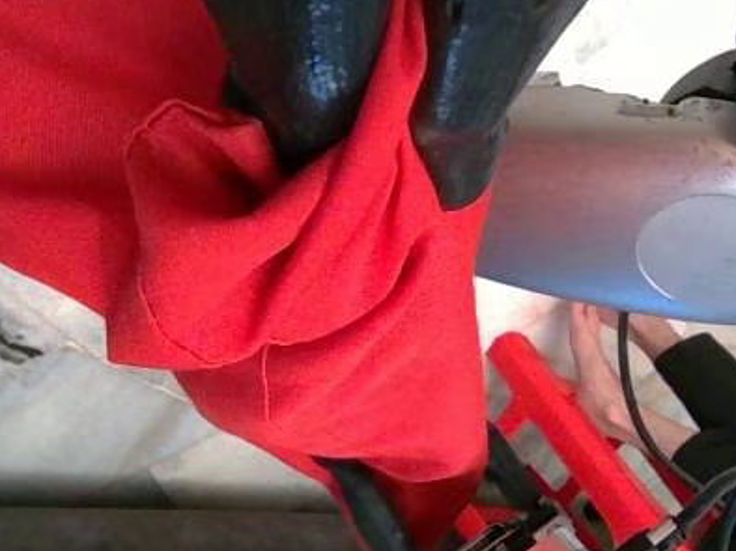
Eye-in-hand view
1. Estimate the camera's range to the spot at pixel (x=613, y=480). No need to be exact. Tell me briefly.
1130 millimetres from the camera.
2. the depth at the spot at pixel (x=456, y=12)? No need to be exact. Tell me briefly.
I'd say 59 millimetres.
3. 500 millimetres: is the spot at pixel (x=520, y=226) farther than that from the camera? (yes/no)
No
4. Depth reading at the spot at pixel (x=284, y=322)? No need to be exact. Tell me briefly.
77 millimetres.
